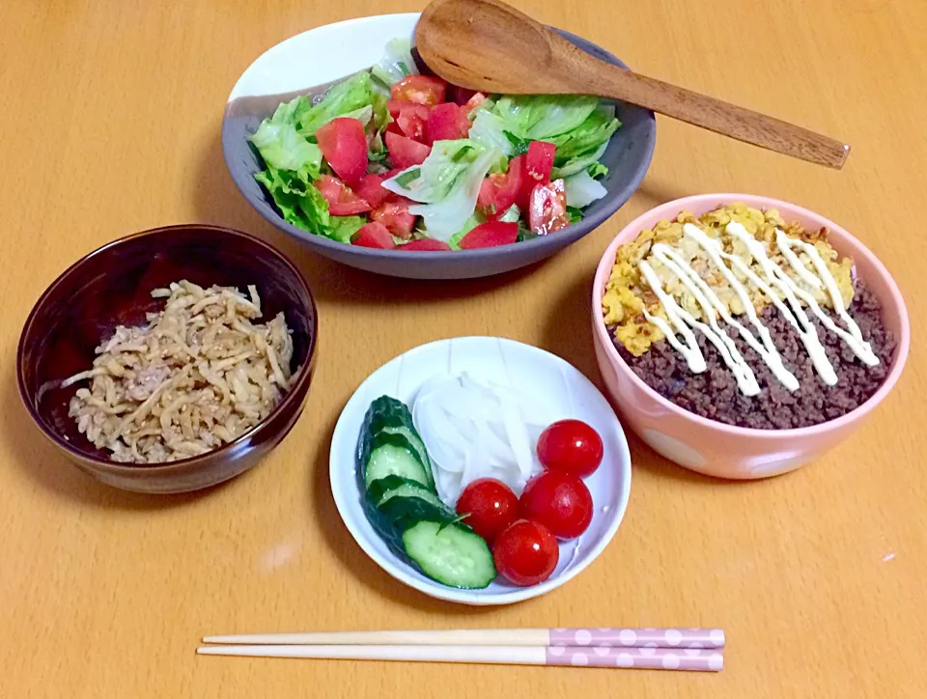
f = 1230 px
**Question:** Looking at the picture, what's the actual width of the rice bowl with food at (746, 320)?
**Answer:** 13.1 centimeters

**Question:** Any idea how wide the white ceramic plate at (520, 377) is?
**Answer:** 13.4 centimeters

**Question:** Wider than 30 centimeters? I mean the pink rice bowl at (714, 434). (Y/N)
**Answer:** N

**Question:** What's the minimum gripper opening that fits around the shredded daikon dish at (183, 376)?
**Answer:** 10.4 centimeters

